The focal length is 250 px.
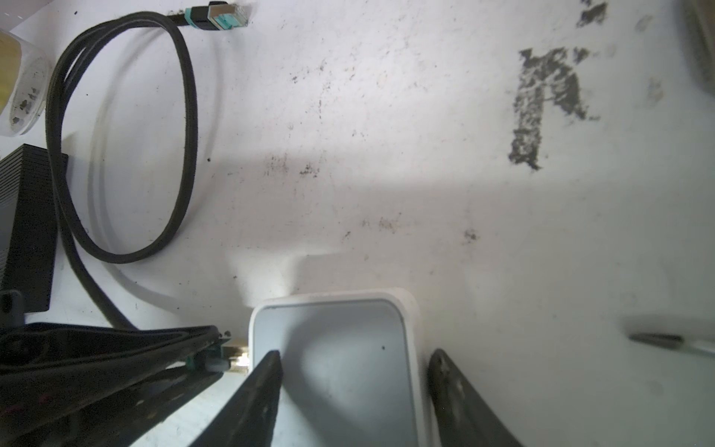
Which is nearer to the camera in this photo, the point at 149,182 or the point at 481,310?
the point at 481,310

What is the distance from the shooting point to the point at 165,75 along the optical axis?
0.657 ft

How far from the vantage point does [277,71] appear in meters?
0.154

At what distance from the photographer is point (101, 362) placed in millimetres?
91

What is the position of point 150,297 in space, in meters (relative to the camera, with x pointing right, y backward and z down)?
(-0.139, -0.167, 0.049)

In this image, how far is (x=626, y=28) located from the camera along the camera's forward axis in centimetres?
9.1

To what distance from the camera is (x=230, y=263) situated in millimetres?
145

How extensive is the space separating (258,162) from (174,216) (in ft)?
0.227

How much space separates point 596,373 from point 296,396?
0.101m

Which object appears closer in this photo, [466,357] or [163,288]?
[466,357]

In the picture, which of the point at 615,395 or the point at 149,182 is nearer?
the point at 615,395

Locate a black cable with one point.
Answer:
(189, 116)

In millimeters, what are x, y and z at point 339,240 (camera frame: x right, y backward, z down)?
(-9, -121, 9)

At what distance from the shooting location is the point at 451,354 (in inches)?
3.78

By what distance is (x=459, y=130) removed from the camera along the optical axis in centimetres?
10.7

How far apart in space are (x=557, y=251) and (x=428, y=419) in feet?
0.231

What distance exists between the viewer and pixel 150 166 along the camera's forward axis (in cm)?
19.0

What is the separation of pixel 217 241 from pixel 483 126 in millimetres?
153
